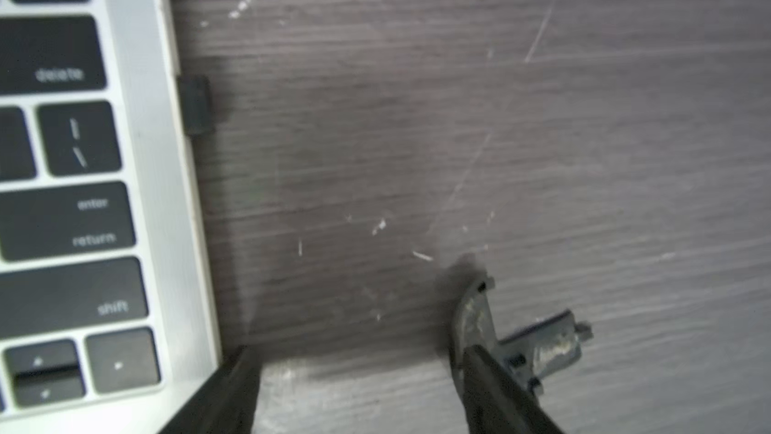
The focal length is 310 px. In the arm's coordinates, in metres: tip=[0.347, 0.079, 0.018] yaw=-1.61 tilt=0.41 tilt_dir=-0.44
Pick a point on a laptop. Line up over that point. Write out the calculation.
Laptop: at (80, 335)
Spot straight below the gripper: (363, 344)
Offset right in the picture ≈ -0.078 m
Offset up in the picture ≈ 0.014 m
Picture right, in the arm's axes = (cos(yaw), sin(yaw)) = (cos(-1.61), sin(-1.61)) = (-0.039, -0.999)
Picture up, in the arm's axes = (-sin(yaw), cos(yaw)) = (0.999, -0.039)
Move = offset right × picture right + offset up × picture up = -0.078 × (-0.039, -0.999) + 0.014 × (0.999, -0.039) = (0.017, 0.077) m
Goal = tip + move = (0.347, 0.079) + (0.017, 0.077) = (0.364, 0.156) m
Distance to move = √(0.017² + 0.077²) = 0.079 m
Lined up before the move (within 0.02 m)? 0.079 ≥ 0.02, so no
